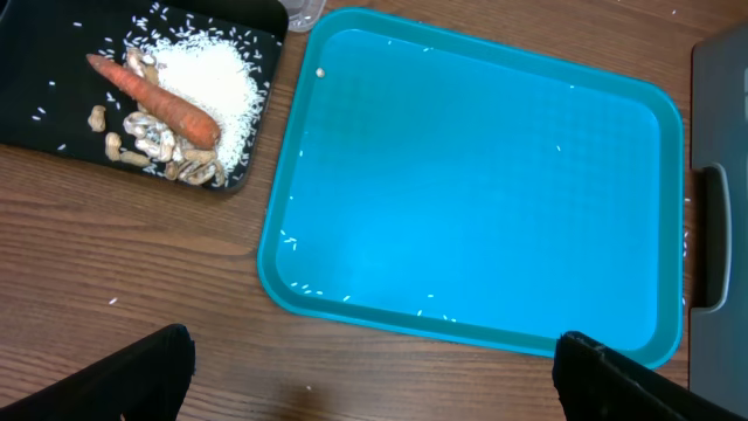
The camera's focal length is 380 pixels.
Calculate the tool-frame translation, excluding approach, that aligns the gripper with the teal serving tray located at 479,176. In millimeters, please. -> Right: 104 mm, down: 64 mm
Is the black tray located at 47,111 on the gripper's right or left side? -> Left
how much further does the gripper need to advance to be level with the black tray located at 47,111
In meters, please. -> 0.266 m
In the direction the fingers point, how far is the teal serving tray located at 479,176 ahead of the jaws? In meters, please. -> 0.289 m
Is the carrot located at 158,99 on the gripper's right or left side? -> Left
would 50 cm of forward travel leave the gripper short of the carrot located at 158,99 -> No
